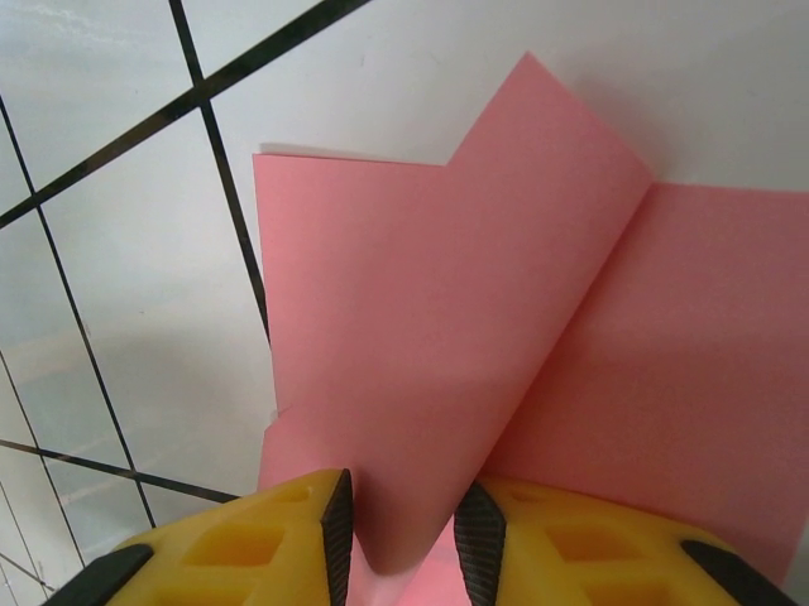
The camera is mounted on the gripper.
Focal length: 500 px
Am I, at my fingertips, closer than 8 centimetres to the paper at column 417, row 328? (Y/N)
Y

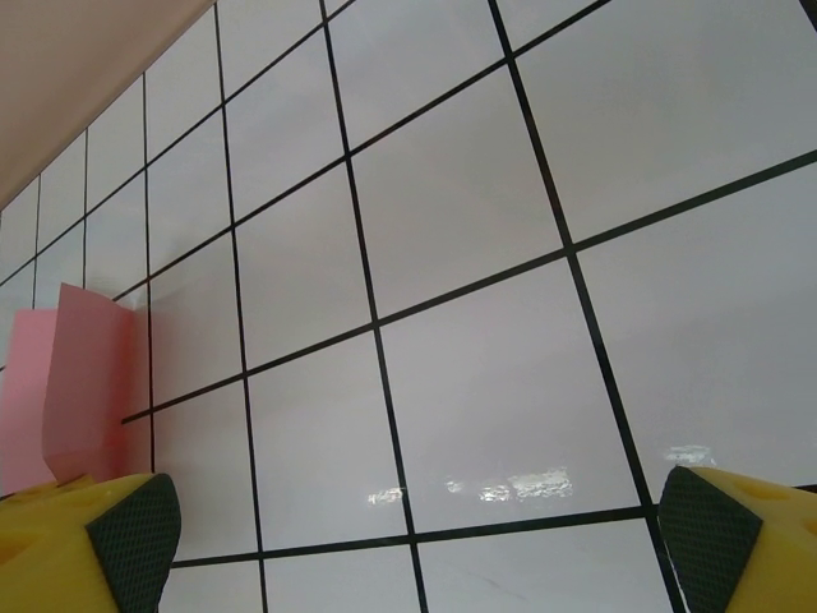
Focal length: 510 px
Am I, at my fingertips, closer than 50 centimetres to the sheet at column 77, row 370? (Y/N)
Y

